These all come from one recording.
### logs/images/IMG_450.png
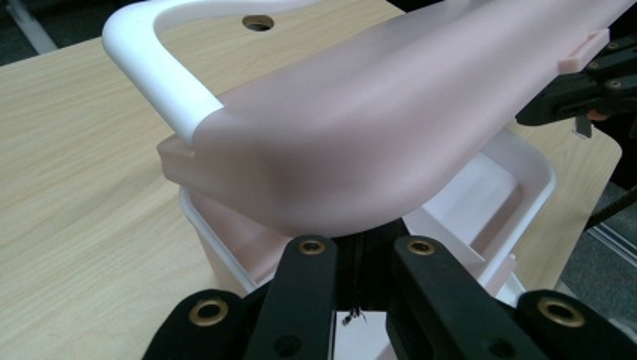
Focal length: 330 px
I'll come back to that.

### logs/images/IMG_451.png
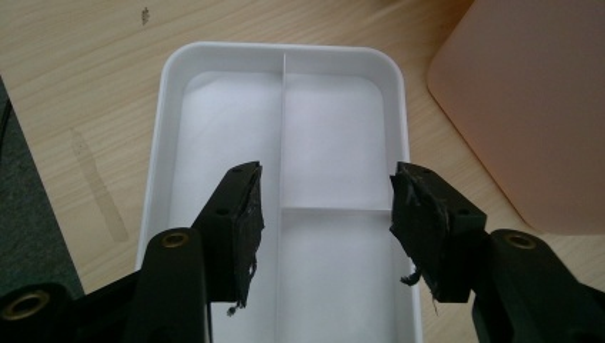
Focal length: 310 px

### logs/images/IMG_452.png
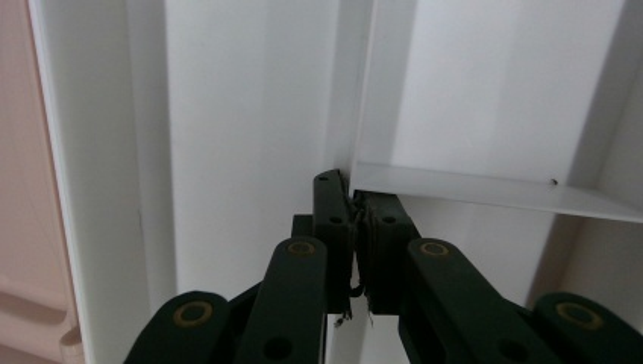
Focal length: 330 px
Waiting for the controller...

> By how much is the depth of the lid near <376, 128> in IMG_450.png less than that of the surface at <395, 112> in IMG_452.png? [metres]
0.065 m
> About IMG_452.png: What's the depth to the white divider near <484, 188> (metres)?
0.120 m
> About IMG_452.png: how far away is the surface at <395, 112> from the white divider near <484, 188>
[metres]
0.048 m
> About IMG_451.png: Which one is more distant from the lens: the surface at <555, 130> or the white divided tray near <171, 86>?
The white divided tray near <171, 86>
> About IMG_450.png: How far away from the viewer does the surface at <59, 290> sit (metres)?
0.259 m
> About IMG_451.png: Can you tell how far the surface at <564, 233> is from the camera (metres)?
0.183 m
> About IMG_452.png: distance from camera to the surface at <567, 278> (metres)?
0.158 m
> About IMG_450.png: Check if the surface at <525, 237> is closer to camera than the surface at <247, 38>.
Yes
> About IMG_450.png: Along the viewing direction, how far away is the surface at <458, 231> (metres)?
0.220 m
